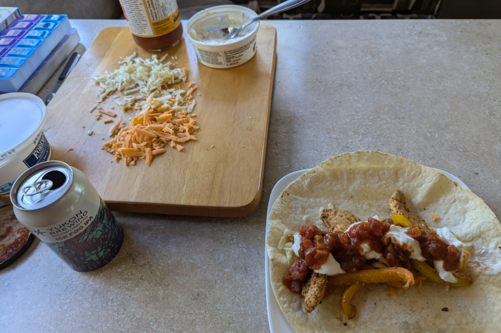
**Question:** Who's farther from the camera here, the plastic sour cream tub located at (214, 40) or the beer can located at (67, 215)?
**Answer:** The plastic sour cream tub.

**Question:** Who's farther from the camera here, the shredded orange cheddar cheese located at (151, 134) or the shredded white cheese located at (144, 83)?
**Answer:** The shredded white cheese.

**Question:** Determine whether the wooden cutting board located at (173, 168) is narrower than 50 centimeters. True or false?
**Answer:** True.

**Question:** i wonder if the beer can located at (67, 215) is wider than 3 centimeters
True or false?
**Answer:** True.

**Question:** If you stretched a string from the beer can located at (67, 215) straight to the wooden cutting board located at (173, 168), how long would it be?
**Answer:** Approximately 14.8 centimeters.

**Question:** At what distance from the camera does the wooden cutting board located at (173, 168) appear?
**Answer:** Approximately 45.3 centimeters.

